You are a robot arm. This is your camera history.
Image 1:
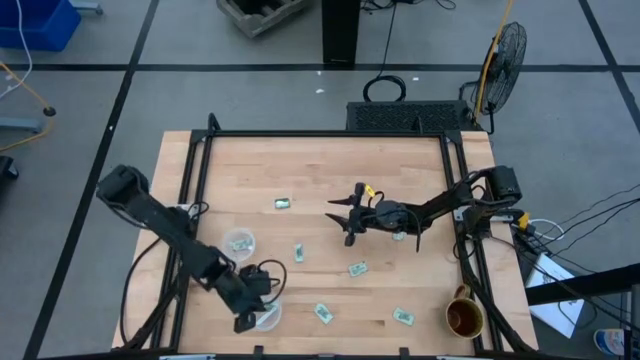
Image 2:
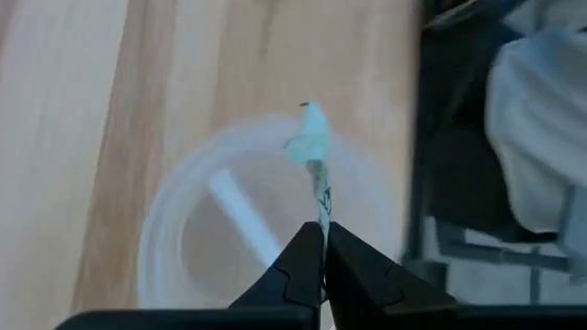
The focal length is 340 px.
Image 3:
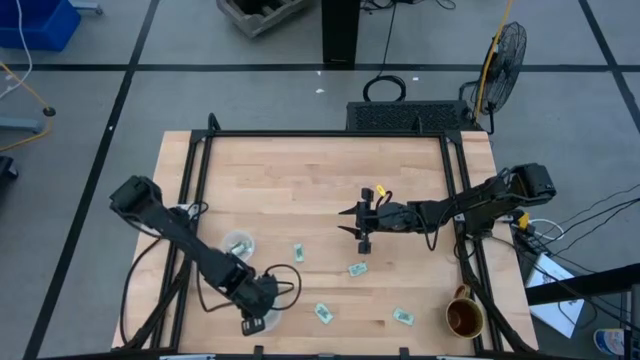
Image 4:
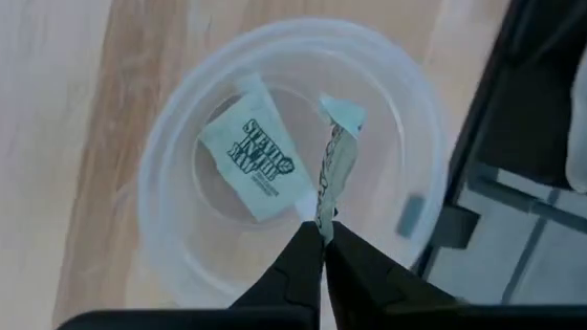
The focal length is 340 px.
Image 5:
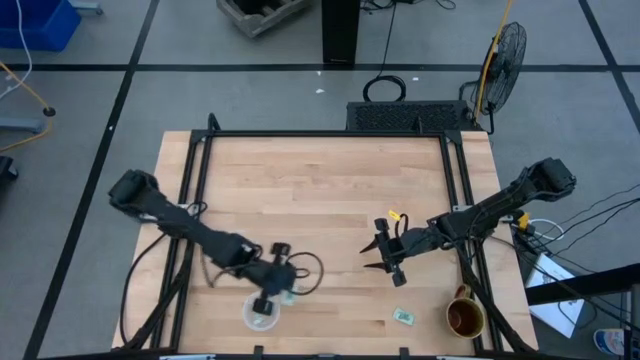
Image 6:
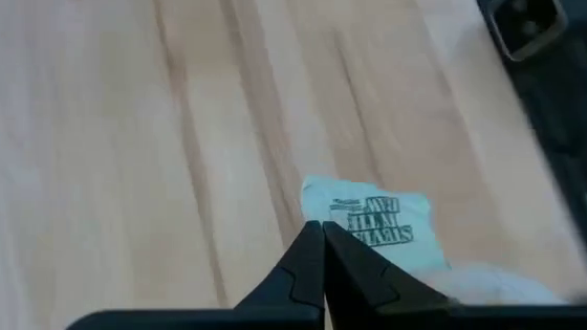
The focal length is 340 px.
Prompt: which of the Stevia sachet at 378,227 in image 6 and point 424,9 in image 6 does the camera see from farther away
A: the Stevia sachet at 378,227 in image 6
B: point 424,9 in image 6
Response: B

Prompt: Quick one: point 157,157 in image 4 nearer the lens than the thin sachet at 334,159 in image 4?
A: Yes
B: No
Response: B

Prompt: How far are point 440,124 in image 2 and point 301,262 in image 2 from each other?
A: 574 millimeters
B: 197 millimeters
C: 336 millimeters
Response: B

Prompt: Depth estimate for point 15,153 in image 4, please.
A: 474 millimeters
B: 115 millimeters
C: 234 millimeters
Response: B

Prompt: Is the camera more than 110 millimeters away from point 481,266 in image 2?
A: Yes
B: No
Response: A

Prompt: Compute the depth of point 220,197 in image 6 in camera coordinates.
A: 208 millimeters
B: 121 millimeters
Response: A

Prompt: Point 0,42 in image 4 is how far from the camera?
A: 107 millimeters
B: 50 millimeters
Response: A

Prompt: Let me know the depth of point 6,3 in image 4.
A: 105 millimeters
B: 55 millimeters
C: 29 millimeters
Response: A

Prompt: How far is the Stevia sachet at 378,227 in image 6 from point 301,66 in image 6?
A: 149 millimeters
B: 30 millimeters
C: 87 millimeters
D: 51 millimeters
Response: A

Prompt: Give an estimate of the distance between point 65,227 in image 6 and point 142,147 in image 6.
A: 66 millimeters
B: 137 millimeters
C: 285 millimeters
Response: A

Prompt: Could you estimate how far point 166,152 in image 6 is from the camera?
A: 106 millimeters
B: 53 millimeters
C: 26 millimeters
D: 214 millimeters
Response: D

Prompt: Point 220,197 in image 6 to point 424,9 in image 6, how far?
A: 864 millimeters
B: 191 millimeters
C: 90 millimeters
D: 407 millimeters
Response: B

